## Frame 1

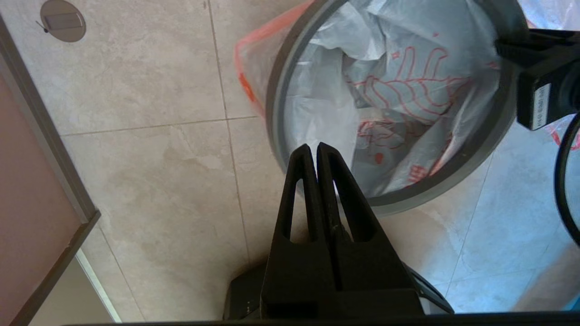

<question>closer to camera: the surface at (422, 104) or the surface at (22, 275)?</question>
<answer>surface at (422, 104)</answer>
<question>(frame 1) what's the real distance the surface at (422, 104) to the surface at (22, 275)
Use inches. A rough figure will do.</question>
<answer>24</answer>
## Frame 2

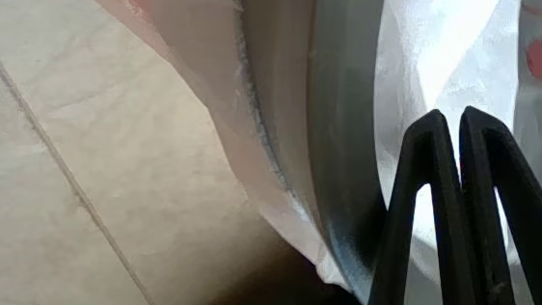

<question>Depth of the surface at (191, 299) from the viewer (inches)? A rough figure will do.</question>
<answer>23</answer>
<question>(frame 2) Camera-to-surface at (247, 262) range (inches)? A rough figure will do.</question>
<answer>23</answer>
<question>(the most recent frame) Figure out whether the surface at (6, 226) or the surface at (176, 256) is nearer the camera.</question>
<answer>surface at (6, 226)</answer>
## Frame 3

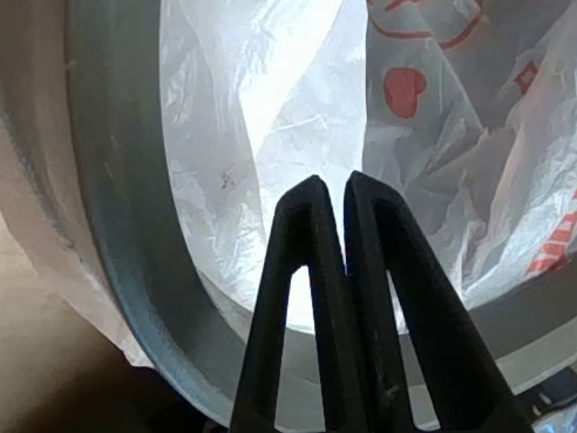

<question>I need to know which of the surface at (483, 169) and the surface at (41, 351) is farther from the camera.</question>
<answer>surface at (41, 351)</answer>
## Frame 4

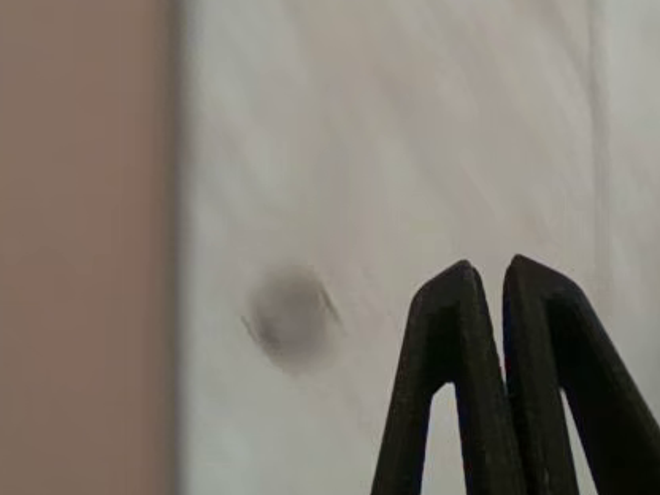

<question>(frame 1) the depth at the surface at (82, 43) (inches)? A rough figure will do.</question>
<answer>19</answer>
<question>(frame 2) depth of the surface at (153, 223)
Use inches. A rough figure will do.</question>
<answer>20</answer>
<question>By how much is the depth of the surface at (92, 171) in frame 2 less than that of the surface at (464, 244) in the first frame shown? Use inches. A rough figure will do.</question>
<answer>16</answer>
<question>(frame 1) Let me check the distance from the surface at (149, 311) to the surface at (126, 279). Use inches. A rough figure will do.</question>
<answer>5</answer>
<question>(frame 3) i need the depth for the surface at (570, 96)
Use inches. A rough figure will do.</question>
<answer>8</answer>
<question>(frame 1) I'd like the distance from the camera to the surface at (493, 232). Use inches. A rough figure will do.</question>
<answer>33</answer>
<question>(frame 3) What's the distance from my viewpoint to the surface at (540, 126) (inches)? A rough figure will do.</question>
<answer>8</answer>
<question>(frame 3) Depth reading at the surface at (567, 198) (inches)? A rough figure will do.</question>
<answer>8</answer>
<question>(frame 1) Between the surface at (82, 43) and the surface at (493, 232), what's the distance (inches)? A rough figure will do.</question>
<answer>42</answer>
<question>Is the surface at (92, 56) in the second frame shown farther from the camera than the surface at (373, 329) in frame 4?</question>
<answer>No</answer>
